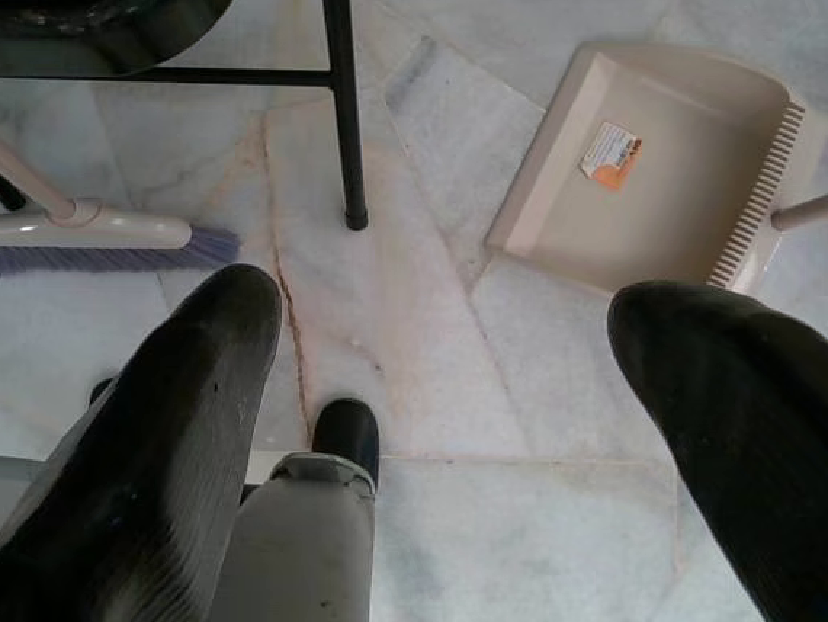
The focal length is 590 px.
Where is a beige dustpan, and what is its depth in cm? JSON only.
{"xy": [654, 172], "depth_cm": 62.5}
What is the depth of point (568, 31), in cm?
66.1
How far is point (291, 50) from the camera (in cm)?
69.2
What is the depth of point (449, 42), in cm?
67.4
